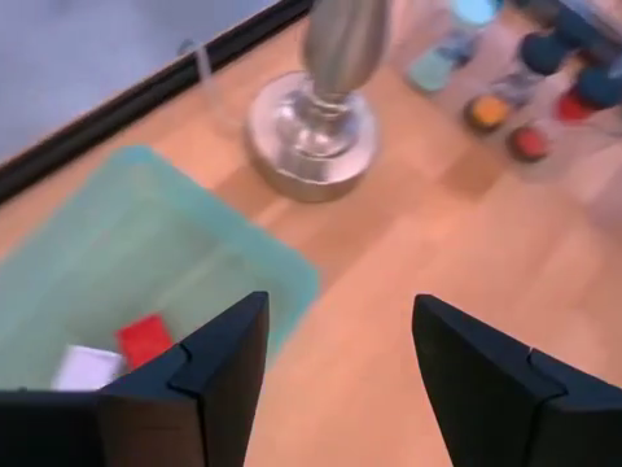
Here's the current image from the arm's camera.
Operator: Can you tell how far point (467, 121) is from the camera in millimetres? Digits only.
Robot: 485
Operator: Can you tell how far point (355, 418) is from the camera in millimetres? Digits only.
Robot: 342
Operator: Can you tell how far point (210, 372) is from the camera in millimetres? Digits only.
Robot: 63
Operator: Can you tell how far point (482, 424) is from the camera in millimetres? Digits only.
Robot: 72
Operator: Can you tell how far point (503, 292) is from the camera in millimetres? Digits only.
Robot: 415
